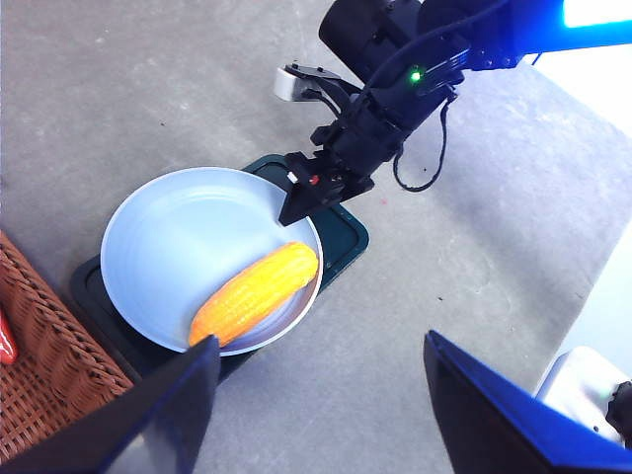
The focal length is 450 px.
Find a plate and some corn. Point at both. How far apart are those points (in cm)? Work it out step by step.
Plate: at (168, 247), depth ≈ 44.6 cm
Corn: at (255, 293), depth ≈ 39.7 cm
Gap across the image ≈ 10.2 cm
Depth gap = 44.6 - 39.7 = 4.9 cm
Straight-line distance = √(gap across the image² + depth gap²) = √(10.2² + 4.9²) = 11.3 cm
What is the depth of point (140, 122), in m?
0.53
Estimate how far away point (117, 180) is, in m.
0.48
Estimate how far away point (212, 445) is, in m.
0.36
